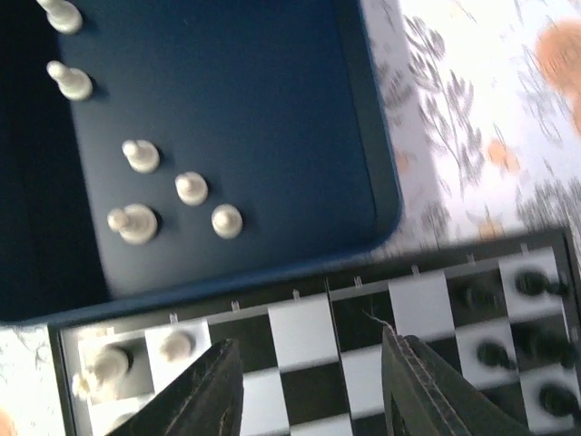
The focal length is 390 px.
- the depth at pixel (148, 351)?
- ~20.0 cm.
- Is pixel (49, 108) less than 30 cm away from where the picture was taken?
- Yes.
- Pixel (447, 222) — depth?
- ~22.3 cm.
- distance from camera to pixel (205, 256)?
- ~21.6 cm.
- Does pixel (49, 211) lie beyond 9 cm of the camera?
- Yes.
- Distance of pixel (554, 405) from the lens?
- ~20.1 cm.
